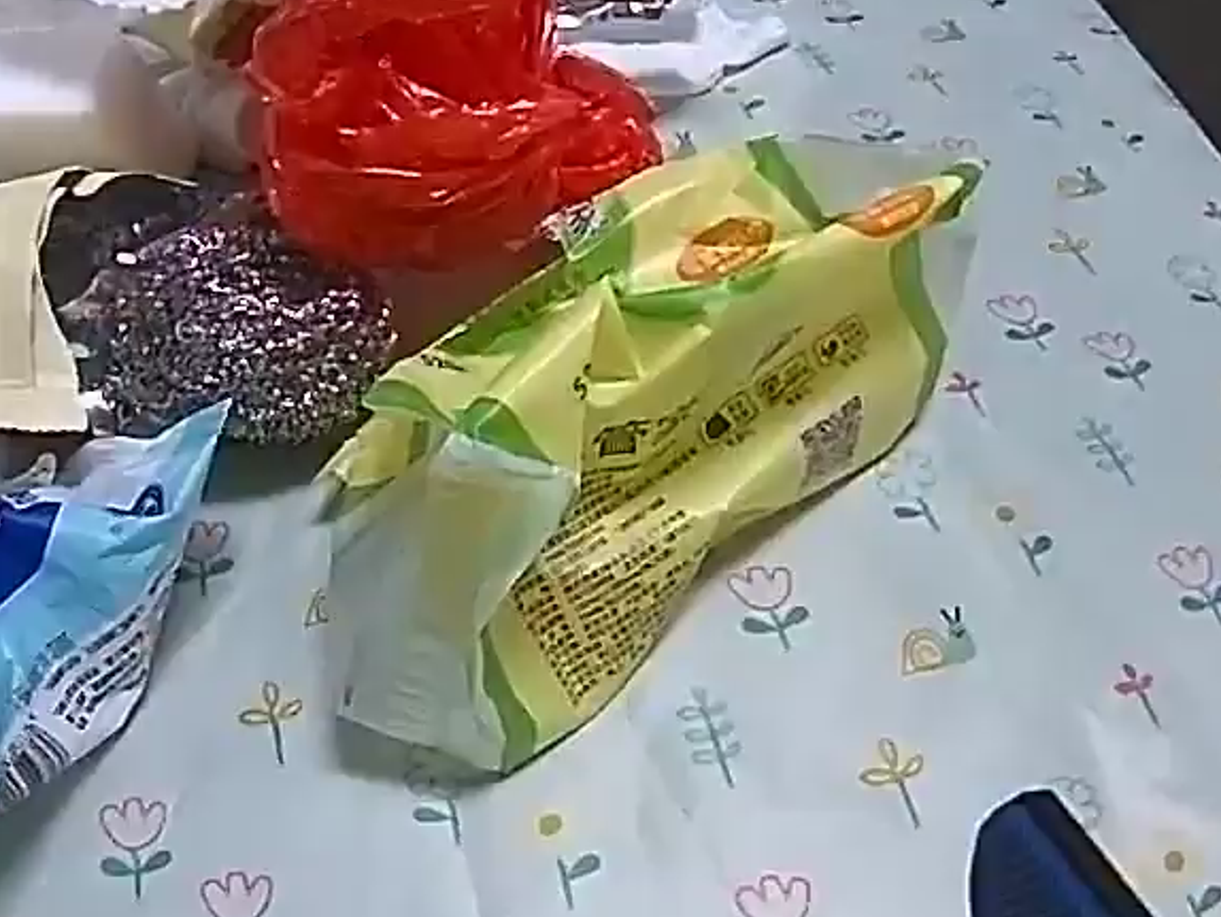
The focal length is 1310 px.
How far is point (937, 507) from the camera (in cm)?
30.6
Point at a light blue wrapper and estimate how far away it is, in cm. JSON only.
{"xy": [9, 635], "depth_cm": 27.0}
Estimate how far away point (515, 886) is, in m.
0.254
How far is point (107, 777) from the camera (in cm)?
28.0
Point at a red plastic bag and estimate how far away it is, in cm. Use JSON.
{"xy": [424, 103], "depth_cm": 30.2}
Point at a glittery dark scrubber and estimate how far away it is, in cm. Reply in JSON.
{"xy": [211, 315], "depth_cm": 31.5}
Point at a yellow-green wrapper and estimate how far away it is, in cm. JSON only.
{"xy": [637, 432], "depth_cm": 26.1}
